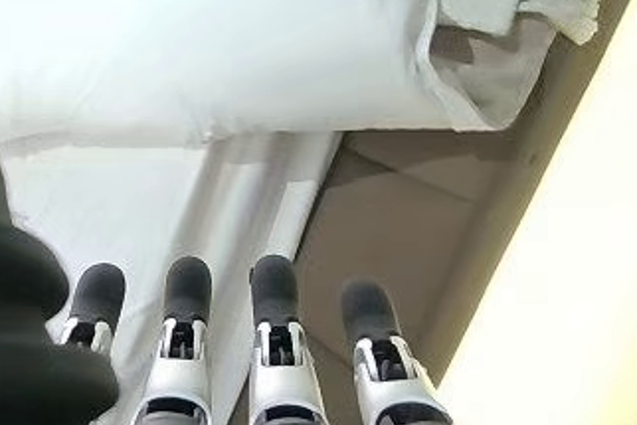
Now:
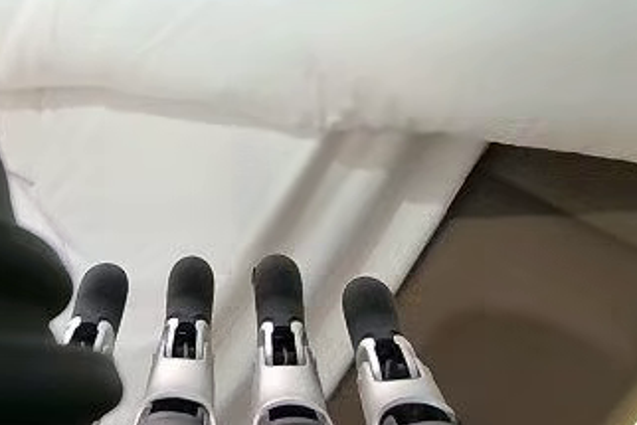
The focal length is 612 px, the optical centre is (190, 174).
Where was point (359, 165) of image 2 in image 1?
[243, 162]
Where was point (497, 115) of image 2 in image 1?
[304, 113]
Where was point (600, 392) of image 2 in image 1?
[426, 296]
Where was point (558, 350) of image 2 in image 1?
[398, 272]
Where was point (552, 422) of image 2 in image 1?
[399, 324]
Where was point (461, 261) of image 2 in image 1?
[333, 220]
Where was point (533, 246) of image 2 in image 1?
[375, 199]
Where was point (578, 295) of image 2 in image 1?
[406, 229]
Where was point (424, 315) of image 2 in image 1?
[313, 265]
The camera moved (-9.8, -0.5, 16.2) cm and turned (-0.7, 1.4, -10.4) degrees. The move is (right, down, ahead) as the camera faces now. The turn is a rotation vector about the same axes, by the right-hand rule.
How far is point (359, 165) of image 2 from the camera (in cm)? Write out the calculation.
Same point in image 1: (243, 162)
Lens distortion: small
With the camera's turn undone = (243, 162) rotated by (0.7, -1.4, 10.4) degrees = (230, 163)
Shift in x = 230 - 359 = -129 px
Pixels from centre = 230 - 190 = 40 px
Depth = (focal length × move right - pixels from centre × move ahead) / shift = (612 × (-9.8) - 40 × 16.2) / (-129) = (-5997.6 - 648) / (-129) = -6645.6 / (-129) = 51.5 cm
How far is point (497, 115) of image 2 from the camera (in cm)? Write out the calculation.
Same point in image 1: (304, 113)
Lens distortion: too large to triangulate
Depth by eye ≈ 40.9 cm
